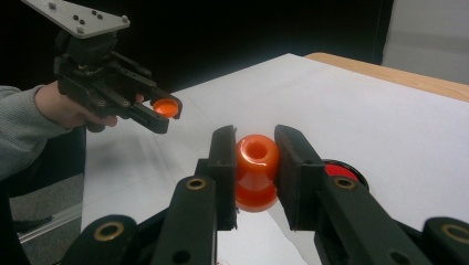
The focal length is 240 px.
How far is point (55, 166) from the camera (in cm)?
119.6
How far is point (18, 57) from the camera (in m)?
0.700
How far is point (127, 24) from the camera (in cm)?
25.0
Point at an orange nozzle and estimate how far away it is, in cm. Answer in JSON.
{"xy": [165, 106], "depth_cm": 26.7}
